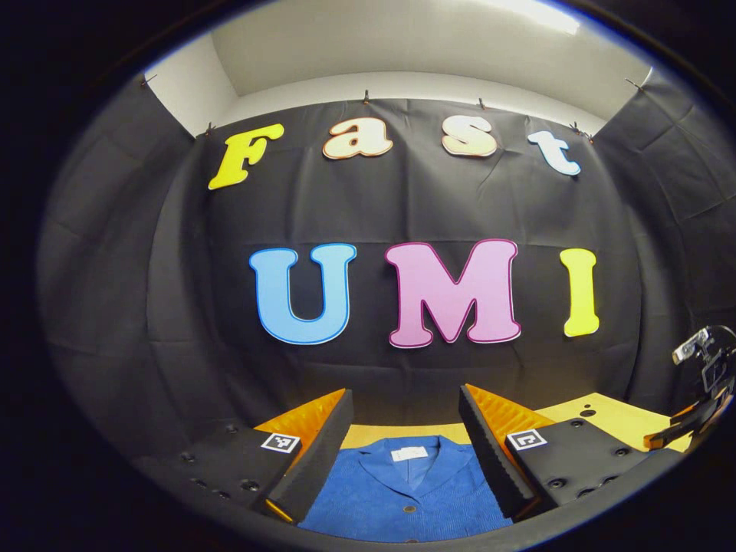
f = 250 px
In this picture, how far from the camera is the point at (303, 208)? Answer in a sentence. The point at (303, 208) sits about 724 millimeters away.
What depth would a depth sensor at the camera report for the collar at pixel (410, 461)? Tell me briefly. Around 398 millimeters.
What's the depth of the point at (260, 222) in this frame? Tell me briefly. 749 millimeters.
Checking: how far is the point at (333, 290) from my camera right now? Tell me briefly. Depth: 681 millimeters.
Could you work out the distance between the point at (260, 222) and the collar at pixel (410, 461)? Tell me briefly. Close to 878 millimeters.
